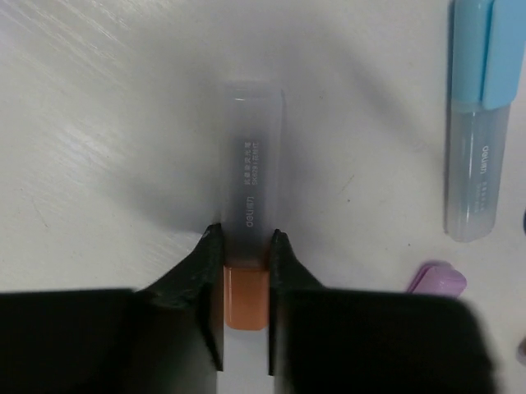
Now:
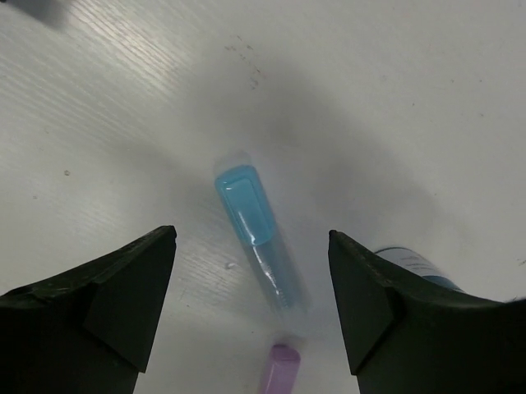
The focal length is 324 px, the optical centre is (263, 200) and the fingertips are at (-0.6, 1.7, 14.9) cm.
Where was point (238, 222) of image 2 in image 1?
[486, 64]
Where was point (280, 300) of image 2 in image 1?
[478, 199]
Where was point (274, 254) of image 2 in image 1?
[494, 130]
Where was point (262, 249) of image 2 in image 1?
[487, 119]
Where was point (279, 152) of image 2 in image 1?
out of view
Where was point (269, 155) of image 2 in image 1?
out of view
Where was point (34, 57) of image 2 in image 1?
out of view
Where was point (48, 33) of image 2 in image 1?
out of view
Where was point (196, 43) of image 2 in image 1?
out of view
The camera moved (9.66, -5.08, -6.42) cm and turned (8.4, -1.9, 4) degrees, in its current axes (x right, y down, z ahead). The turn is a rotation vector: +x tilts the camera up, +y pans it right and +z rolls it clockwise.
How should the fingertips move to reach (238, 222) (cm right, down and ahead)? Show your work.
Match in image 1: (486, 64)
Lens distortion: small
Without the rotation = (486, 64) rotated by (-8.4, 1.9, -4) degrees = (482, 100)
Parallax in x = 482 - 238 = 244 px
Pixels from centre = 482 - 263 = 219 px
Depth = (focal length · move right - pixels from centre · move ahead) / parallax = (324 · 9.66 - 219 · (-6.42)) / 244 = (3129.84 - (-1405.98)) / 244 = 4535.82 / 244 = 18.6 cm
Right of the camera = (x - centre x) · depth / focal length = (238 - 263) · 18.6 / 324 = -1.4 cm
Down from the camera = (y - centre y) · depth / focal length = (222 - 200) · 18.6 / 324 = 1.3 cm
From the fingertips = (right, down, depth) - fingertips = (-1.4, 1.3, 18.6) - (-0.6, 1.7, 14.9) = (-0.8, -0.4, 3.7) cm
Between the fingers? no
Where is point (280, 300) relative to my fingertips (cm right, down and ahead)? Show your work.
Match in image 1: (478, 199)
Lens distortion: small
Without the rotation = (478, 199) rotated by (-8.4, 1.9, -4) degrees = (496, 231)
Parallax in x = 496 - 280 = 216 px
Pixels from centre = 496 - 263 = 233 px
Depth = (focal length · move right - pixels from centre · move ahead) / parallax = (324 · 9.66 - 233 · (-6.42)) / 216 = (3129.84 - (-1495.86)) / 216 = 4625.7 / 216 = 21.4 cm
Right of the camera = (x - centre x) · depth / focal length = (280 - 263) · 21.4 / 324 = 1.1 cm
Down from the camera = (y - centre y) · depth / focal length = (300 - 200) · 21.4 / 324 = 6.6 cm
From the fingertips = (right, down, depth) - fingertips = (1.1, 6.6, 21.4) - (-0.6, 1.7, 14.9) = (1.7, 4.9, 6.5) cm
Between the fingers? no
